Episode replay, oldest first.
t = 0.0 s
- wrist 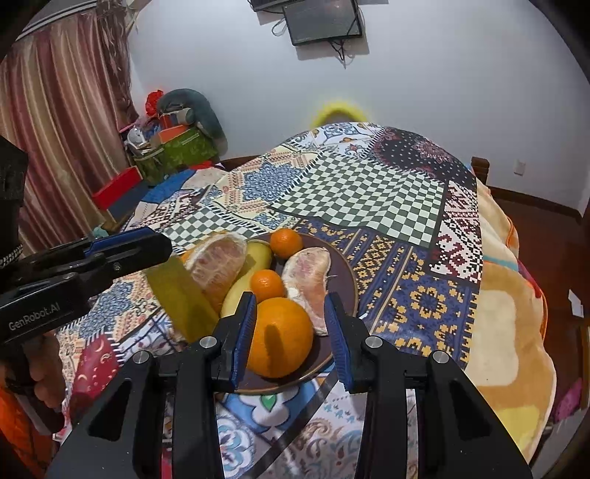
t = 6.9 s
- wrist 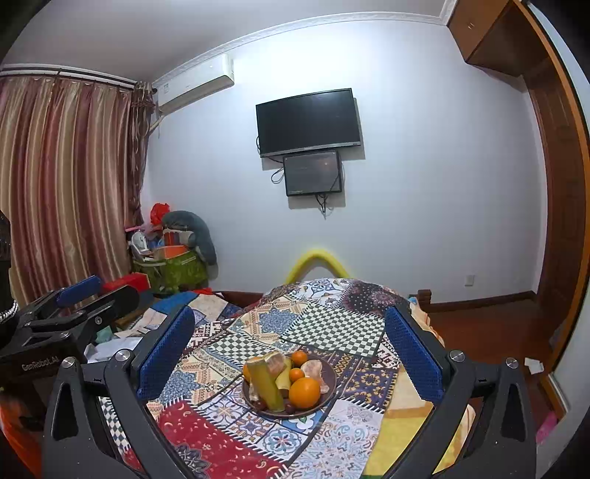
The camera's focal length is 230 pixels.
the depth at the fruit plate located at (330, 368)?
~17.2 inches

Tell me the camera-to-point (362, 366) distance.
~17.5 inches

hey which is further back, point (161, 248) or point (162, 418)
point (161, 248)

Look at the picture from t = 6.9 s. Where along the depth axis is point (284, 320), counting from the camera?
~27.4 inches

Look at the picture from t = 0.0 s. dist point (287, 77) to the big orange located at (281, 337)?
~57.3 inches

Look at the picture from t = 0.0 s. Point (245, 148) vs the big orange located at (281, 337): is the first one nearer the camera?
no

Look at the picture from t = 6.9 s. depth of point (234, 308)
~47.0 inches

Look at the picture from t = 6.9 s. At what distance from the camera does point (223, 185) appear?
~70.9 inches

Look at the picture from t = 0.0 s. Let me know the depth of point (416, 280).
~8.3 inches

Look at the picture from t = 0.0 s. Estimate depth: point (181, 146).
~53.8 inches

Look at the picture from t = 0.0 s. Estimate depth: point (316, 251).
~9.8 inches

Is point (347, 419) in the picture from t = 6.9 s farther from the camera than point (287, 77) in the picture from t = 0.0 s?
no

